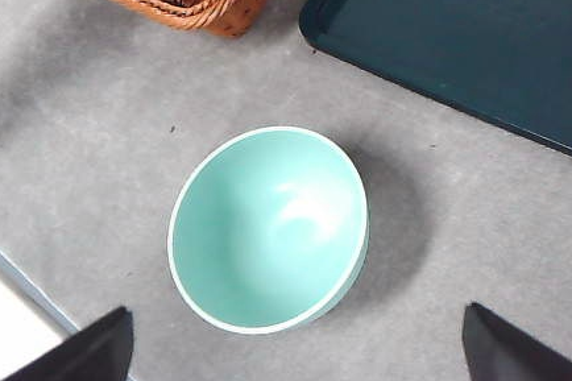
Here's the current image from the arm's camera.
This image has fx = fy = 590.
how far in front of the tool tip is the flat dark green rectangular tray at (512, 13), along the approach
290 millimetres
How far is the flat dark green rectangular tray at (512, 13) displaced vertically from the end effector's aim, in the end effector frame?
34 millimetres up
For the next grasp on the flat dark green rectangular tray at (512, 13), shift left or shift right?
right
